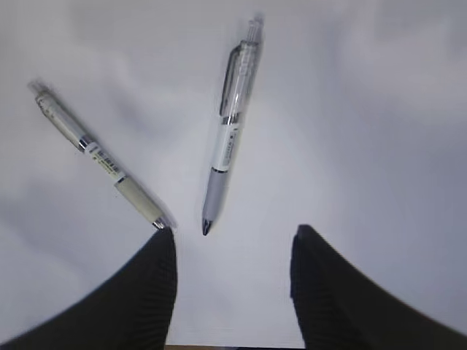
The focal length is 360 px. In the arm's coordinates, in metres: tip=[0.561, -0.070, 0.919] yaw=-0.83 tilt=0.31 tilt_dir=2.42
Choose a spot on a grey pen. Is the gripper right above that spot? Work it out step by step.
Grey pen: pixel (229, 141)
Where the gripper would land: (286, 120)
Offset right in the picture ≈ -0.034 m
Offset up in the picture ≈ -0.014 m
Picture right, in the arm's axes = (cos(yaw), sin(yaw)) = (cos(-0.83), sin(-0.83)) = (0.675, -0.738)
Picture up, in the arm's axes = (-sin(yaw), cos(yaw)) = (0.738, 0.675)
Move = offset right × picture right + offset up × picture up = -0.034 × (0.675, -0.738) + (-0.014) × (0.738, 0.675) = (-0.033, 0.016) m
Goal = tip + move = (0.561, -0.070) + (-0.033, 0.016) = (0.528, -0.054) m
Length of the move = √((-0.033)² + 0.016²) = 0.037 m
Lined up (within 0.02 m)? 0.037 ≥ 0.02, so no
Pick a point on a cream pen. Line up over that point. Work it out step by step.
Cream pen: pixel (99, 160)
Where the gripper would land: (286, 120)
Offset right in the picture ≈ -0.131 m
Offset up in the picture ≈ -0.039 m
Picture right, in the arm's axes = (cos(yaw), sin(yaw)) = (cos(-0.83), sin(-0.83)) = (0.675, -0.738)
Picture up, in the arm's axes = (-sin(yaw), cos(yaw)) = (0.738, 0.675)
Move = offset right × picture right + offset up × picture up = -0.131 × (0.675, -0.738) + (-0.039) × (0.738, 0.675) = (-0.117, 0.070) m
Goal = tip + move = (0.561, -0.070) + (-0.117, 0.070) = (0.444, 0.000) m
Length of the move = √((-0.117)² + 0.070²) = 0.136 m
Already lined up (within 0.02 m)? 0.136 ≥ 0.02, so no
